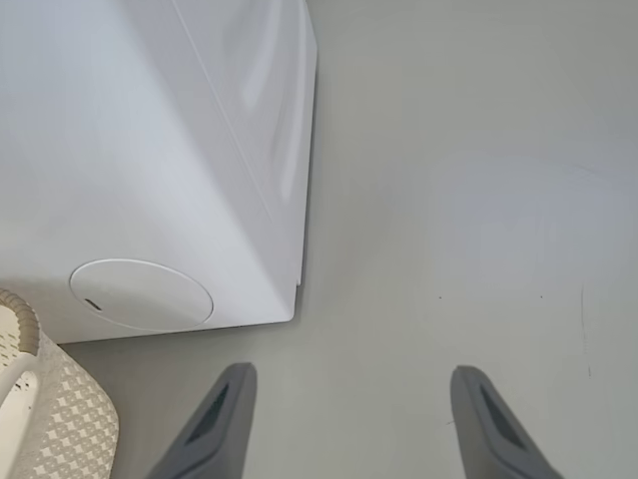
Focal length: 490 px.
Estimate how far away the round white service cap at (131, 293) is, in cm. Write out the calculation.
Real span ≈ 10.8 cm
Edges: (69, 283), (213, 307)
Span in pixels = √((213 − 69)² + (307 − 283)²) = 146 px
Depth = focal length × real span ÷ span in pixels = 490 × 10.8 ÷ 146 = 36.2 cm
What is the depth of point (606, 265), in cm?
40.0
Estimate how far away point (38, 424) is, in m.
0.31
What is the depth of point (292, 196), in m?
0.44
